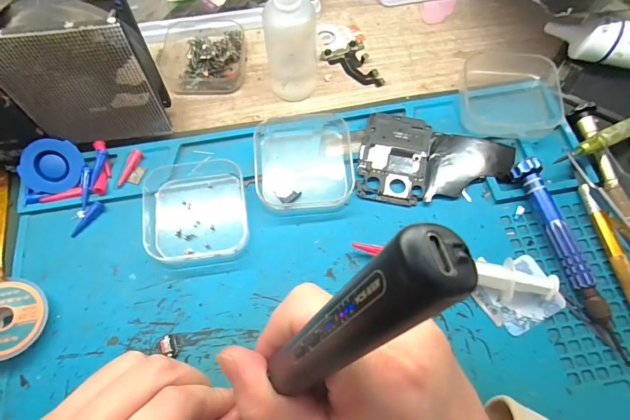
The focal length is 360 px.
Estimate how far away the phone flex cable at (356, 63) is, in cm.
28.2
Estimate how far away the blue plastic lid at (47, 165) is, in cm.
23.7
